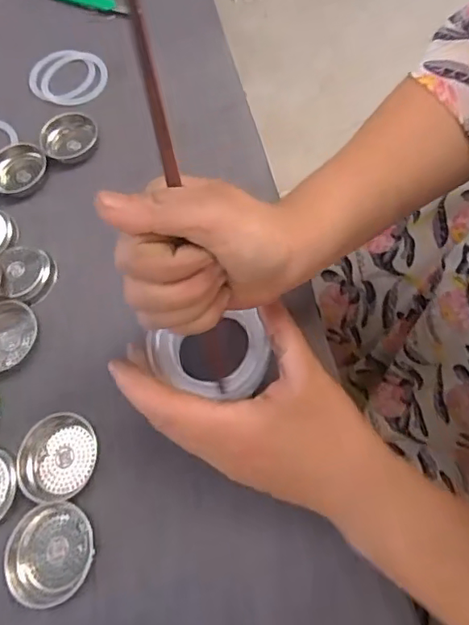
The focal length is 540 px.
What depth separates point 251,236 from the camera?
0.760 ft

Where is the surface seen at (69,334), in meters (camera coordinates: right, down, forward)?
(-0.111, 0.008, 0.388)

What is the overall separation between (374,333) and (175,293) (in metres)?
0.305

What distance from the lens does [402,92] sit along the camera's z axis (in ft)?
0.962

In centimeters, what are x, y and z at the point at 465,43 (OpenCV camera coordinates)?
(13.7, -15.9, 28.1)

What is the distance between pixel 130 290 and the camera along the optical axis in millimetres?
246

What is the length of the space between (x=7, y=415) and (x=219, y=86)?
0.938 ft

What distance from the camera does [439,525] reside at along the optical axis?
0.282 meters

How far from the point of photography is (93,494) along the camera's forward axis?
0.348m

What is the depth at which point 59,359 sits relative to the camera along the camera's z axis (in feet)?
1.259

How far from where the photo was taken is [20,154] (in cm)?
42.0

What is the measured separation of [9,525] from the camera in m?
0.347

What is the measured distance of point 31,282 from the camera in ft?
1.262

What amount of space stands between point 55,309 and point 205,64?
0.235 m

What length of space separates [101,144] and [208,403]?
0.809 ft

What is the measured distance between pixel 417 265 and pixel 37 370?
311 mm

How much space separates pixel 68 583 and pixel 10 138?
31.6 centimetres

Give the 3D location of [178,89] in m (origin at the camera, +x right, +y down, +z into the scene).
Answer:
(-0.047, -0.188, 0.420)
